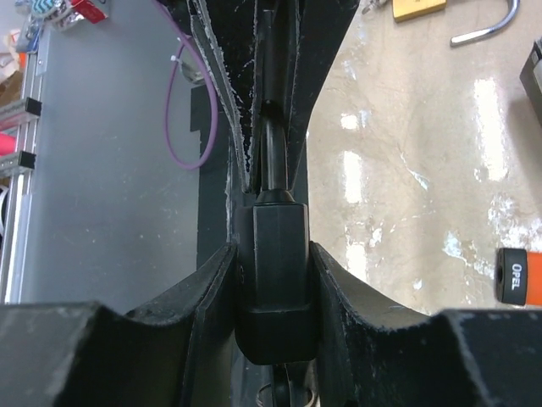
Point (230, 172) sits 42.2 cm from the camera.
